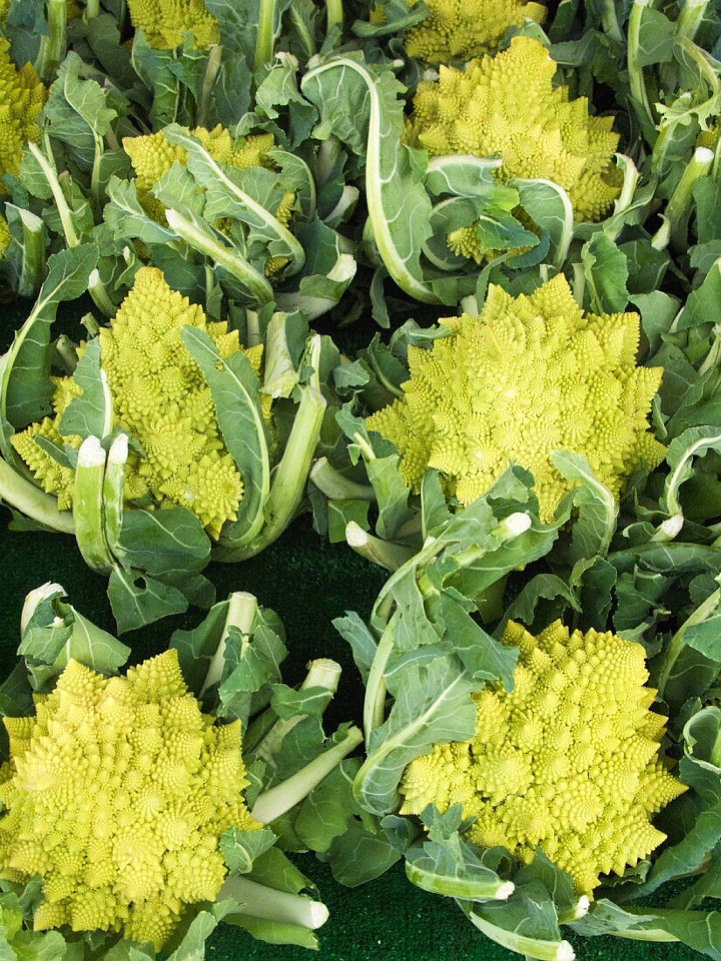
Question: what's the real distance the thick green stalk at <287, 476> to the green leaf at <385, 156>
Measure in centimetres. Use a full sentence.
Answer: A string stretched from the thick green stalk at <287, 476> to the green leaf at <385, 156> would measure 17 cm.

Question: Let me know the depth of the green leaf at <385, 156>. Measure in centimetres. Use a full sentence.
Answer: Relative to the camera, the green leaf at <385, 156> sits at a depth of 76 cm.

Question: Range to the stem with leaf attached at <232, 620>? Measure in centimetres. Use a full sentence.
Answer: The camera sees the stem with leaf attached at <232, 620> at a depth of 74 cm.

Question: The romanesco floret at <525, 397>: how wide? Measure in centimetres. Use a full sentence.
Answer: The span of the romanesco floret at <525, 397> from edge to edge is 15 cm.

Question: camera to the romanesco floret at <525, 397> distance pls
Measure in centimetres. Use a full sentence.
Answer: The camera is separated from the romanesco floret at <525, 397> by 72 cm.

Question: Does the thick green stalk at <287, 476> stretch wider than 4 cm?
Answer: No.

